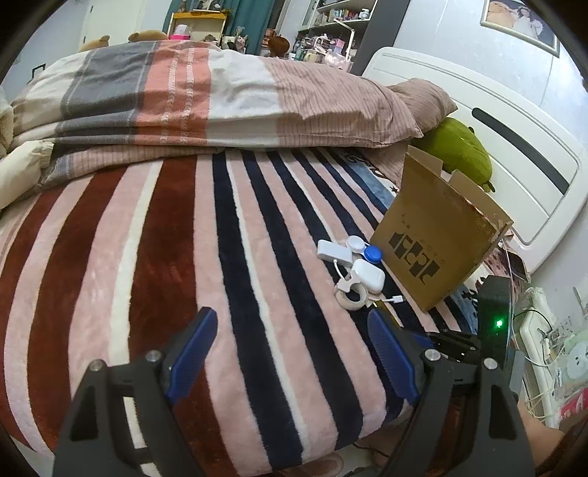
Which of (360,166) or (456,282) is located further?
(360,166)

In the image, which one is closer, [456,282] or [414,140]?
[456,282]

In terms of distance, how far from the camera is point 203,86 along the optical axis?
1.207 ft

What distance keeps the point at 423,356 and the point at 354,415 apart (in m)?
0.155

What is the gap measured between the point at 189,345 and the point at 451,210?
27.1cm

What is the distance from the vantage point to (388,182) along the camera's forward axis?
590mm

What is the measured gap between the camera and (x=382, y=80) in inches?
40.16

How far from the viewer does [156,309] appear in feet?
0.619

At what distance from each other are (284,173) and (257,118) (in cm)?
13.8

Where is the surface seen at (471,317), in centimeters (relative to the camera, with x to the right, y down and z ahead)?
(32.2, 12.6, 29.7)

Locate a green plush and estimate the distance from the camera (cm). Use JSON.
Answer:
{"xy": [462, 154], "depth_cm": 55.4}

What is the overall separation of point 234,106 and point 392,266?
44.0 centimetres

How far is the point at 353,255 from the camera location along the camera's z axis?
330 millimetres

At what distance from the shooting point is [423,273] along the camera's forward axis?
0.905 ft

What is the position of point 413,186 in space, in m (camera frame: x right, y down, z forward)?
(0.157, -0.080, 0.255)

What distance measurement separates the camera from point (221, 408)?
14.7 cm

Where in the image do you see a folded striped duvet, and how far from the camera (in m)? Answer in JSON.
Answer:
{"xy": [206, 95], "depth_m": 0.379}

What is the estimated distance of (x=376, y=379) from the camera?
0.200m

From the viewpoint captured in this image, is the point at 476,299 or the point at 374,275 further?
the point at 476,299

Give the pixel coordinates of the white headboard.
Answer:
(514, 147)
